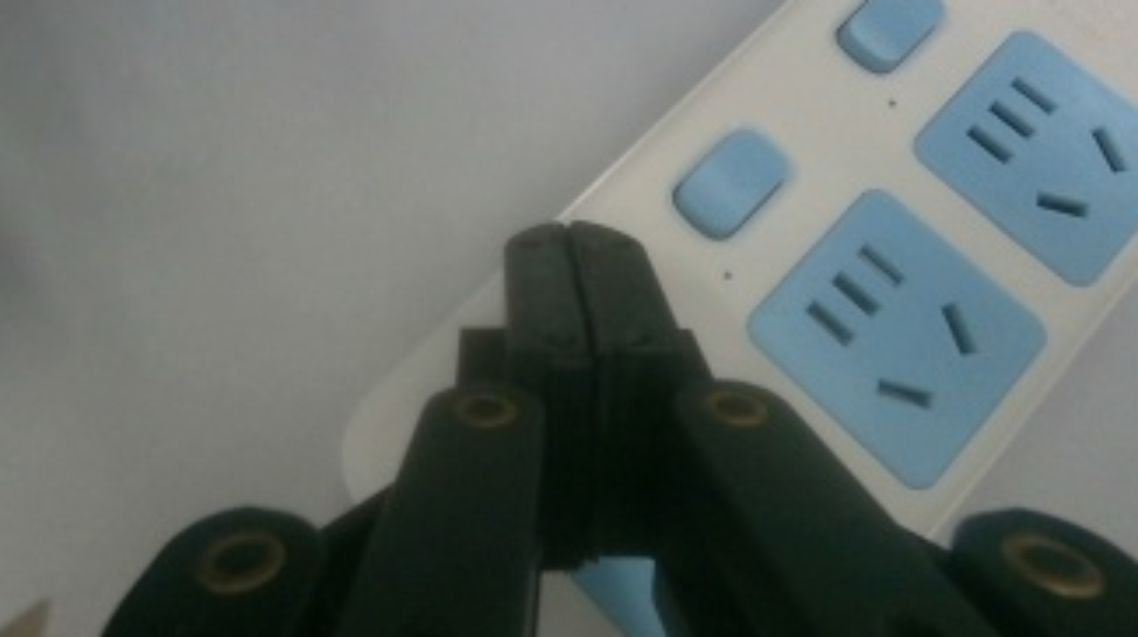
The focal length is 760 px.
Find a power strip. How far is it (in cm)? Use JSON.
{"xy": [912, 190], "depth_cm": 12.1}
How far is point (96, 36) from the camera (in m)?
0.157
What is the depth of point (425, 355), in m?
0.103
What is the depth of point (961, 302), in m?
0.115
